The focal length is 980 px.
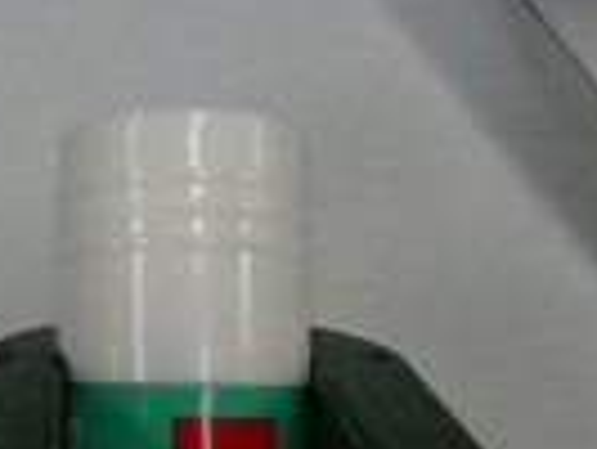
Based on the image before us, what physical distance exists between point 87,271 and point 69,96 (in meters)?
0.097

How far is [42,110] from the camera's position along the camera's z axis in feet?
0.592

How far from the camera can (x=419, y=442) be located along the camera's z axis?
0.268 ft

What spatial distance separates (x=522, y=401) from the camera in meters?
0.168

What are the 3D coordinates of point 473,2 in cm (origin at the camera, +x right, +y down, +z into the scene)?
(3.0, -4.0, 19.6)

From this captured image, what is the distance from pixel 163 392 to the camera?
87 mm

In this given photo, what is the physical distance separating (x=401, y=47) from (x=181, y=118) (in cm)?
10.6

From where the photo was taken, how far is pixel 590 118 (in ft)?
0.619

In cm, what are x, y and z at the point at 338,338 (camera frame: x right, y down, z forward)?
(0.4, 1.2, 10.6)

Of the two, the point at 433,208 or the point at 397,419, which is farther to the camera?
the point at 433,208

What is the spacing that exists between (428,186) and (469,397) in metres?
0.038

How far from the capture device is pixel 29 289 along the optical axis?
0.549 feet

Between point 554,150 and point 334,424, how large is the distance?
11.0 centimetres

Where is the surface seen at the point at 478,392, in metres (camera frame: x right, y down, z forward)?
(0.029, 0.028, 0.168)

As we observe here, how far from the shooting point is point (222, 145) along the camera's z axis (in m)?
0.092

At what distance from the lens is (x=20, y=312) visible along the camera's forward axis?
166 millimetres

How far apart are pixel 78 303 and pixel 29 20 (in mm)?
111

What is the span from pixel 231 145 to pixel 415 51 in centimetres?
10.5

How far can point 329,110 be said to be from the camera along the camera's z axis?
0.185 metres
